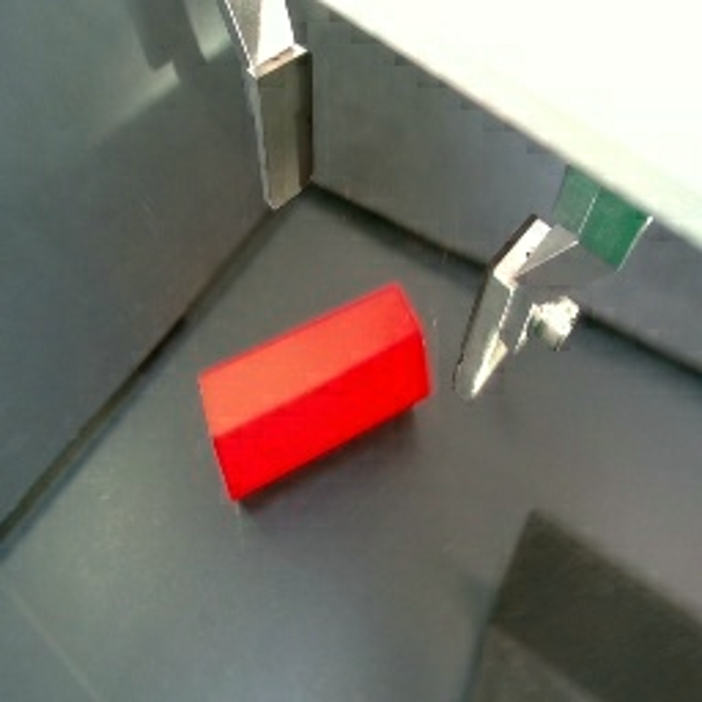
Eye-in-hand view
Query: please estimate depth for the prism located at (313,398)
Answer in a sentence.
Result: From where the picture was taken, the prism located at (313,398) is about 0.19 meters away.
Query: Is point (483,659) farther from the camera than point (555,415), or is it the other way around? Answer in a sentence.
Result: Of point (483,659) and point (555,415), the camera is farther from point (555,415).
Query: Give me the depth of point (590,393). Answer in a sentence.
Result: Point (590,393) is at a depth of 0.23 meters.
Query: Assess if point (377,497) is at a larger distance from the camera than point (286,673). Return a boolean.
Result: true
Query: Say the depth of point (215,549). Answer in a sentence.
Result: Point (215,549) has a depth from the camera of 0.20 meters.
